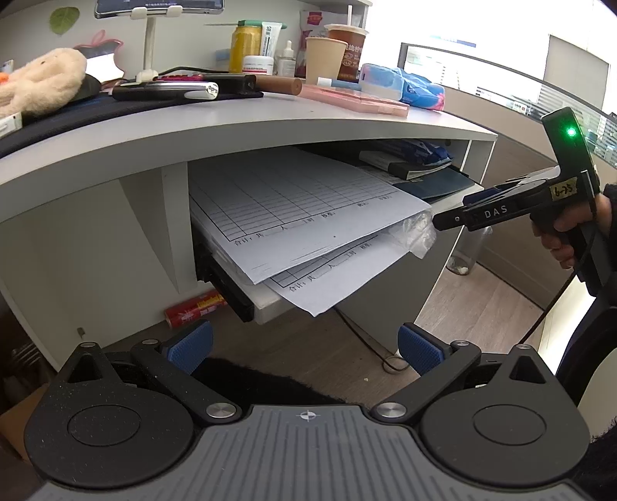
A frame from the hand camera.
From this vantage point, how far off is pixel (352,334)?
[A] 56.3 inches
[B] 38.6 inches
[B]
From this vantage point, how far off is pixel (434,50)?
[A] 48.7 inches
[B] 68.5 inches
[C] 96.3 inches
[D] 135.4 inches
[A]
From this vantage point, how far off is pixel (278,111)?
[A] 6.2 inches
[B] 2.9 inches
[A]
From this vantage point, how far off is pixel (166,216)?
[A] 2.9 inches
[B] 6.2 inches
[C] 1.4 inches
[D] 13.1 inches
[B]
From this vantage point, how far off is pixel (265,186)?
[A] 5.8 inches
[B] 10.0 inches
[B]
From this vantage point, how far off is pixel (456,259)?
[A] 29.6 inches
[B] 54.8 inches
[B]
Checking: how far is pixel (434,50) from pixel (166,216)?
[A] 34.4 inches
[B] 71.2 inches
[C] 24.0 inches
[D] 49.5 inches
[B]
